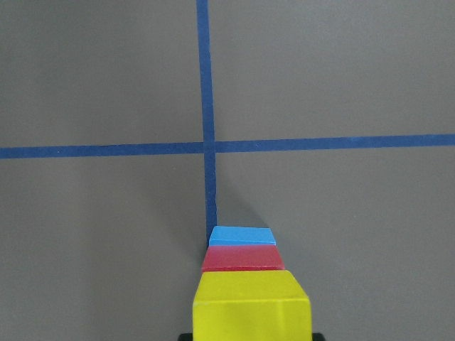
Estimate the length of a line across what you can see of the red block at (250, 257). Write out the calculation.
Physical size ≈ 5.0 cm
Edge pixels: (204, 258), (280, 257)
Size in pixels = sqrt((280 - 204)^2 + (258 - 257)^2) = 76 px
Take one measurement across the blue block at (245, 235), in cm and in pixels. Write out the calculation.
Physical size ≈ 5.1 cm
Edge pixels: (210, 235), (273, 235)
Size in pixels = 273 - 210 = 63 px
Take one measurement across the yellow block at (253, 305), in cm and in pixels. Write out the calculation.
Physical size ≈ 5.0 cm
Edge pixels: (193, 305), (310, 305)
Size in pixels = 310 - 193 = 117 px
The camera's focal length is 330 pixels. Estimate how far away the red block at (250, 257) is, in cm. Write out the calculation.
Distance from the camera = focal length * physical size / size in pixels = 330 * 5.0 / 76 = 21.7 cm
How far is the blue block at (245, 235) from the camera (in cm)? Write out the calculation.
Distance from the camera = focal length * physical size / size in pixels = 330 * 5.1 / 63 = 26.7 cm
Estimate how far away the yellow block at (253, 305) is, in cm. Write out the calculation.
Distance from the camera = focal length * physical size / size in pixels = 330 * 5.0 / 117 = 14.1 cm
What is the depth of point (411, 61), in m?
0.283
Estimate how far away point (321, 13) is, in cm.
28.4
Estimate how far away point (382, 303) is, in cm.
29.5
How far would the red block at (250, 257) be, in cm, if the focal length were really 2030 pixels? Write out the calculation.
Distance from the camera = focal length * physical size / size in pixels = 2030 * 5.0 / 76 = 133.6 cm
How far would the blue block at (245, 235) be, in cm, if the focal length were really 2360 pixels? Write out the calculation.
Distance from the camera = focal length * physical size / size in pixels = 2360 * 5.1 / 63 = 191.0 cm
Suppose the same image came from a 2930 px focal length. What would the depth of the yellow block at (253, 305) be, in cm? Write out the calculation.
Distance from the camera = focal length * physical size / size in pixels = 2930 * 5.0 / 117 = 125.2 cm
